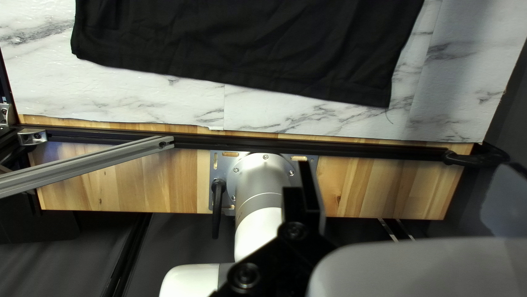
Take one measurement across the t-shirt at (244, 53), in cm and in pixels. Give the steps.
True size ≈ 47.0 cm
Edges: (73, 53), (399, 53)
Size in the image = 399 - 73 = 326 px
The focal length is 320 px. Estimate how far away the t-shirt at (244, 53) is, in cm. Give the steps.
Distance = focal length × true size / size in the image = 320 × 47.0 / 326 = 46.1 cm
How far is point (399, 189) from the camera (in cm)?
61.6
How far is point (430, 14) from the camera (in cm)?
47.1
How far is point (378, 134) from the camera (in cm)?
55.2
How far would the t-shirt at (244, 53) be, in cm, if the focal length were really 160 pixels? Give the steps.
Distance = focal length × true size / size in the image = 160 × 47.0 / 326 = 23.1 cm
